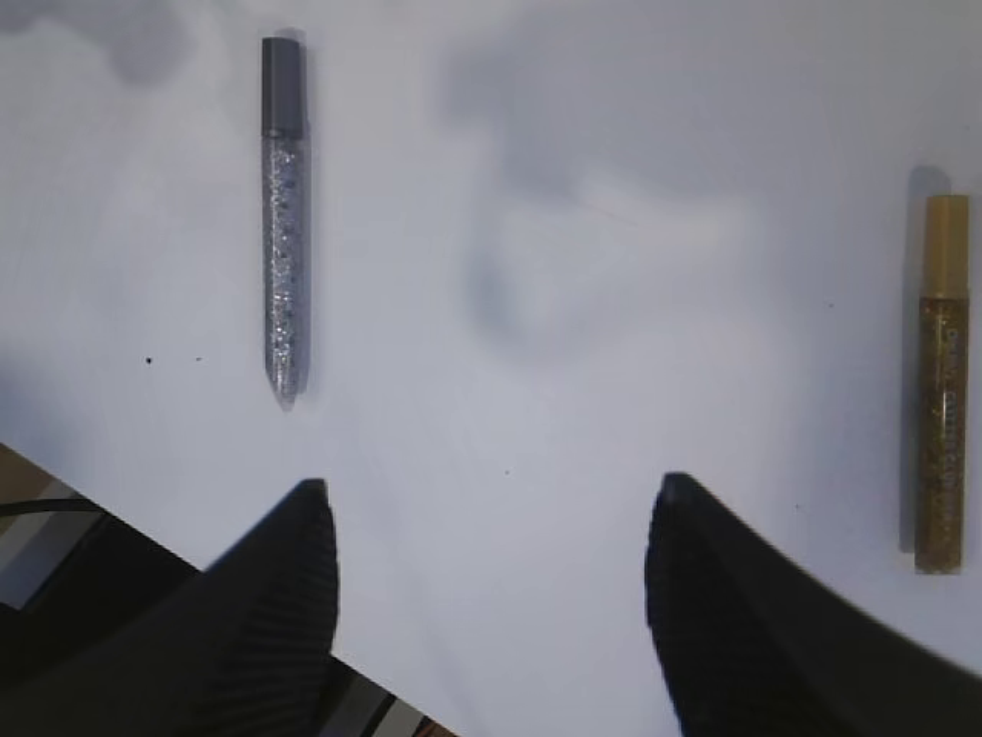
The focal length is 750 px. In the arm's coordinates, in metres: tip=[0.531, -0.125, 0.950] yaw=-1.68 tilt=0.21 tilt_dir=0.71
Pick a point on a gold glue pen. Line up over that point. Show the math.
Gold glue pen: pixel (936, 384)
Spot straight below the gripper: (546, 292)
Gap right in the image: about 0.127 m
Gap up in the image: about -0.023 m
Image right, in the arm's axes = (cos(yaw), sin(yaw)) = (cos(-1.68), sin(-1.68)) = (-0.109, -0.994)
Image up, in the arm's axes = (-sin(yaw), cos(yaw)) = (0.994, -0.109)
Move = gap right * image right + gap up * image up = 0.127 * (-0.109, -0.994) + (-0.023) * (0.994, -0.109) = (-0.037, -0.124) m
New position = tip + move = (0.531, -0.125) + (-0.037, -0.124) = (0.494, -0.249) m
Length of the move = sqrt((-0.037)^2 + (-0.124)^2) = 0.129 m
Lined up before the move (within 0.02 m)? 0.129 >= 0.02, so no
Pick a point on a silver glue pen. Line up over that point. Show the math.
Silver glue pen: pixel (281, 214)
Spot straight below the gripper: (546, 292)
Gap right in the image: about -0.093 m
Gap up in the image: about 0.027 m
Image right, in the arm's axes = (cos(yaw), sin(yaw)) = (cos(-1.68), sin(-1.68)) = (-0.109, -0.994)
Image up, in the arm's axes = (-sin(yaw), cos(yaw)) = (0.994, -0.109)
Move = gap right * image right + gap up * image up = -0.093 * (-0.109, -0.994) + 0.027 * (0.994, -0.109) = (0.037, 0.089) m
New position = tip + move = (0.531, -0.125) + (0.037, 0.089) = (0.568, -0.036) m
Length of the move = sqrt(0.037^2 + 0.089^2) = 0.096 m
Lined up before the move (within 0.02 m)? 0.096 >= 0.02, so no
